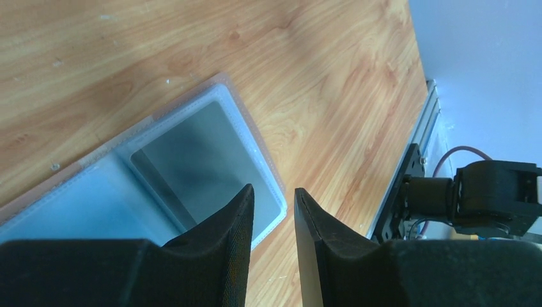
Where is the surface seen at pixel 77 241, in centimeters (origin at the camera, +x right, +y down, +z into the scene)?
(-2.5, 1.1, 3.4)

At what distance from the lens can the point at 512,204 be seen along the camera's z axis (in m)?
0.297

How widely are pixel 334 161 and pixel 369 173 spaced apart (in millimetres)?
82

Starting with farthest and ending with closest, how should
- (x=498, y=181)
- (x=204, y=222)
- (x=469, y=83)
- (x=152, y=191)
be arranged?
(x=469, y=83) > (x=498, y=181) > (x=152, y=191) > (x=204, y=222)

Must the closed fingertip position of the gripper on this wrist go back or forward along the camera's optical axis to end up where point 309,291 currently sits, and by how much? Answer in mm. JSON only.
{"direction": "back", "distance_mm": 69}

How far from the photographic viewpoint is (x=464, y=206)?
0.327 metres

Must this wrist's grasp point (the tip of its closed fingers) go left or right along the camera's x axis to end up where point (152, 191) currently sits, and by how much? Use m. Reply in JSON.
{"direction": "left", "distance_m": 0.060}

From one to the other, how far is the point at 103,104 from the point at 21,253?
11.7cm

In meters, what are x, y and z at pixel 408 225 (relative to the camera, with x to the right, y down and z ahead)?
(0.193, 0.100, 0.399)

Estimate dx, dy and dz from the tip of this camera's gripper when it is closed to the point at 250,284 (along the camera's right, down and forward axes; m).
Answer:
(-0.018, 0.074, 0.048)

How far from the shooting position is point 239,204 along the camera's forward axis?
11.2cm

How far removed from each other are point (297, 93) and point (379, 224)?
0.702 feet

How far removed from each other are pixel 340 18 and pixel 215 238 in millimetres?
293

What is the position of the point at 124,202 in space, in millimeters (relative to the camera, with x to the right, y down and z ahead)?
(-70, 21, 127)

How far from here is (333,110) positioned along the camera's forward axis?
0.928 ft

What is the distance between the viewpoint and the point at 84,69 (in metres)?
0.126

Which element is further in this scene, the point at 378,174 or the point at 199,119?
the point at 378,174

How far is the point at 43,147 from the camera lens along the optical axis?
0.115 metres

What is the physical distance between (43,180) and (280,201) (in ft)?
0.412

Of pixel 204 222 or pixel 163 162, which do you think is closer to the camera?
pixel 204 222

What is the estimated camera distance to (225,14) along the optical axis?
185 millimetres

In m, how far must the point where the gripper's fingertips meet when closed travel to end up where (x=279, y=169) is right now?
0.073

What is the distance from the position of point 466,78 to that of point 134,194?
645mm

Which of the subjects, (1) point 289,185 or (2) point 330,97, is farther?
(2) point 330,97

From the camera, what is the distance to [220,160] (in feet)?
0.512

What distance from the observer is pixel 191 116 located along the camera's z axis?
0.472 ft

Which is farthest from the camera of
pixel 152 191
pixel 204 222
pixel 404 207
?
pixel 404 207
